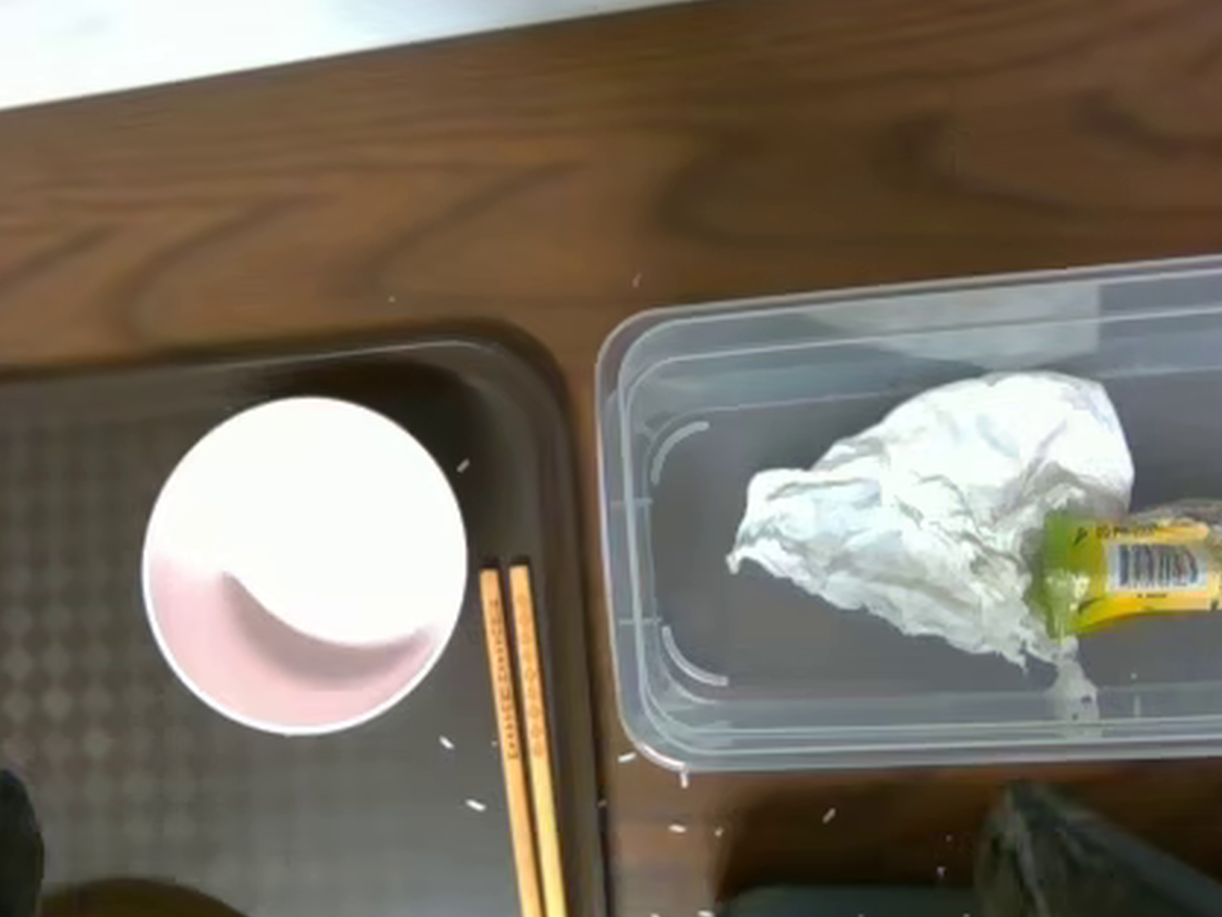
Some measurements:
Query: Before I do anything, I need to know how wide the pink bowl is. (in mm)
Result: 123
Query: What's the as-the-crow-flies distance from the tissue at pixel (930, 517) to the pink bowl at pixel (303, 563) (mm)?
Result: 235
Query: Give the depth of the pink bowl relative to the camera. (in mm)
Result: 380
Query: Estimate the distance between the camera and the tissue. (in mm)
Result: 334
